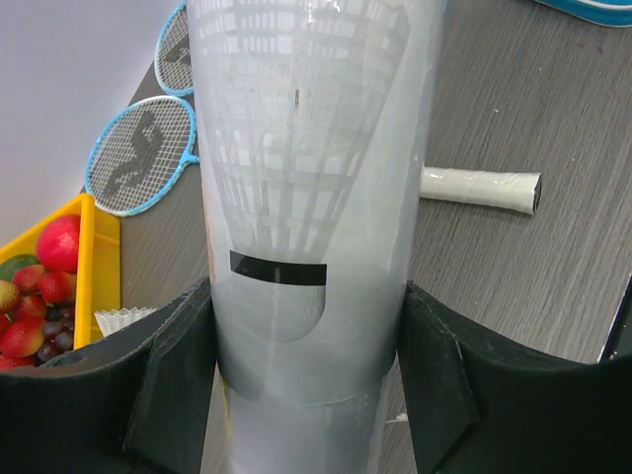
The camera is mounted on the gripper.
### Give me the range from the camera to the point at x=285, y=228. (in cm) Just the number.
9.2

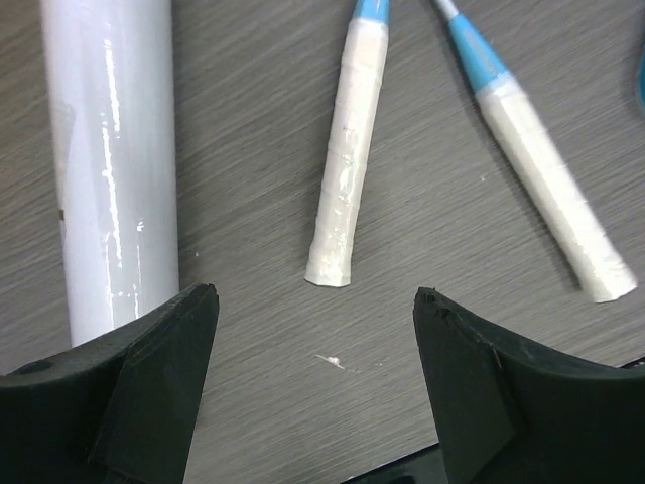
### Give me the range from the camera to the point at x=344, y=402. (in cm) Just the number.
30.4

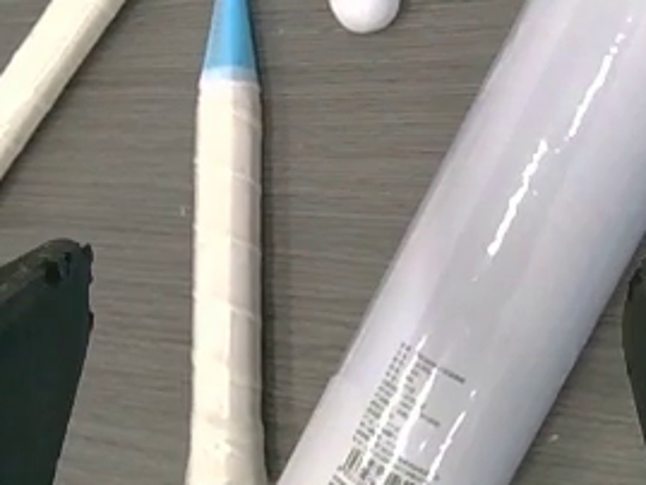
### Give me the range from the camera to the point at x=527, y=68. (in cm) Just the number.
27.5

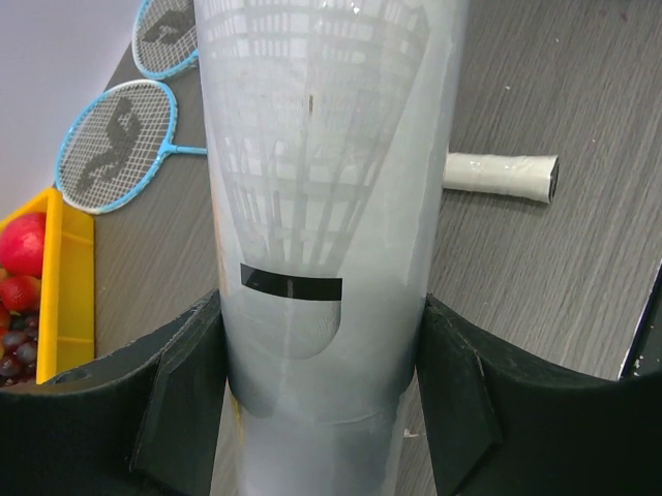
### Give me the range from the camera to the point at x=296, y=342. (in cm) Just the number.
10.1

